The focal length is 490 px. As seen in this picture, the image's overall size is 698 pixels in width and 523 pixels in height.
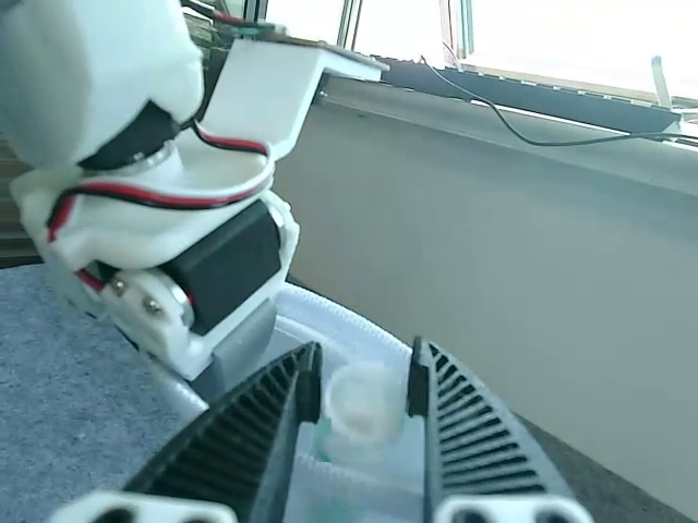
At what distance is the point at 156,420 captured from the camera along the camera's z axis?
36.8 centimetres

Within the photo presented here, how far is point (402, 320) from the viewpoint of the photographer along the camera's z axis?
1.803 ft

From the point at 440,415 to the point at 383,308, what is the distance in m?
0.47

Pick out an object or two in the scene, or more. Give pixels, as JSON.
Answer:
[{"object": "white-capped stick", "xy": [359, 404]}]

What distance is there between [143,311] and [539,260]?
0.39 meters

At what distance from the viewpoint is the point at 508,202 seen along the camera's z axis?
449 mm

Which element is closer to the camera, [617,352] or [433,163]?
[617,352]

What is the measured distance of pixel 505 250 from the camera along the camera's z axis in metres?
0.46

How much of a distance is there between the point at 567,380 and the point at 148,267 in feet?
1.34

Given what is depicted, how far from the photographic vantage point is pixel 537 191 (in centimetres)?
43.0

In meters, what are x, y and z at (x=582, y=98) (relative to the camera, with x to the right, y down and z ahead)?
(0.171, -0.127, 0.382)

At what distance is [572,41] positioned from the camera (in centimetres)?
79.5

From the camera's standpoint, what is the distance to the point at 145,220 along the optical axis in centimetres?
11.2

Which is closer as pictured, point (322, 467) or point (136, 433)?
point (322, 467)

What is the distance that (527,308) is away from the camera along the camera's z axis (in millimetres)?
451

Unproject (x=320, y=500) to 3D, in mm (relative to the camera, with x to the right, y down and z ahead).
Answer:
(-10, 59, 122)

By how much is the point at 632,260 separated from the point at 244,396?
0.37m

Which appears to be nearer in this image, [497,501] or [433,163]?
[497,501]
